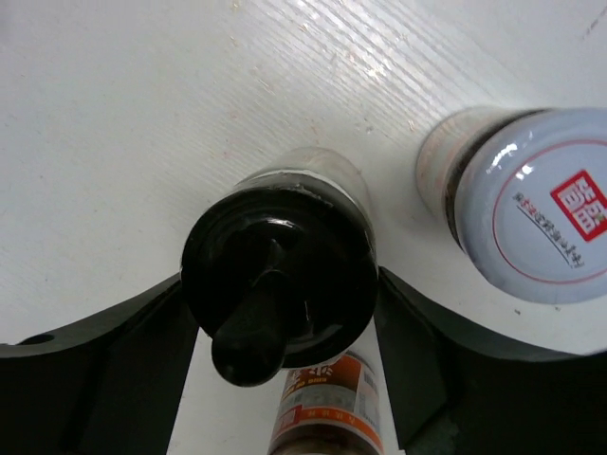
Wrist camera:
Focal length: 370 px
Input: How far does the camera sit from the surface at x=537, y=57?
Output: 18.1 centimetres, roughly.
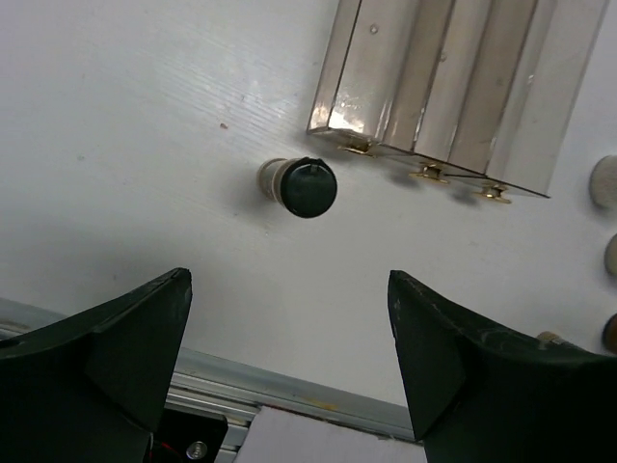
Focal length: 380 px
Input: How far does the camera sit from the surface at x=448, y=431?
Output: 8.7 centimetres, roughly.
